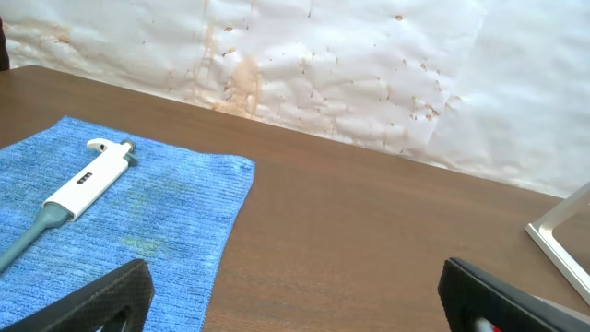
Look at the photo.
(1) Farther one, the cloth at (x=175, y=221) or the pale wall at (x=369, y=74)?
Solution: pale wall
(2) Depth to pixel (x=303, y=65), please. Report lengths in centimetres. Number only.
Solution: 57
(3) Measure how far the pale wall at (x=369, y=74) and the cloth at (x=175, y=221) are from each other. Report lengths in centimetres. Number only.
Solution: 44
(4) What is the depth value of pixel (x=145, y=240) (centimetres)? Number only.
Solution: 30
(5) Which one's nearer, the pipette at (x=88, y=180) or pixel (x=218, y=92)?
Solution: pipette at (x=88, y=180)
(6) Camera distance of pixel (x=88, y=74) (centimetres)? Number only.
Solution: 60
